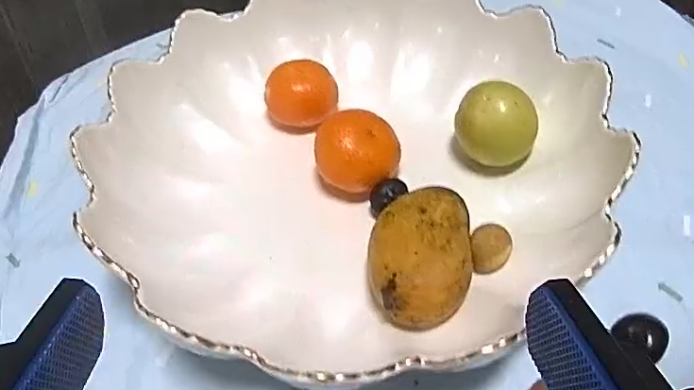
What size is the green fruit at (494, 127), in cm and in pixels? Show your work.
Real size ≈ 4.7 cm
Endpoints: (482, 165), (510, 83)
Apparent size = √((510 − 482)² + (165 − 83)²) = 87 px
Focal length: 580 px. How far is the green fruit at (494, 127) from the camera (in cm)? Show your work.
Depth = focal length × real size ÷ apparent size = 580 × 4.7 ÷ 87 = 31.3 cm
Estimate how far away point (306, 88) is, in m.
0.347
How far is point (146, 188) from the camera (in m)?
0.307
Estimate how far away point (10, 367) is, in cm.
7.7
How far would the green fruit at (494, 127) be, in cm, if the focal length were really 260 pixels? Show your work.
Depth = focal length × real size ÷ apparent size = 260 × 4.7 ÷ 87 = 14.0 cm
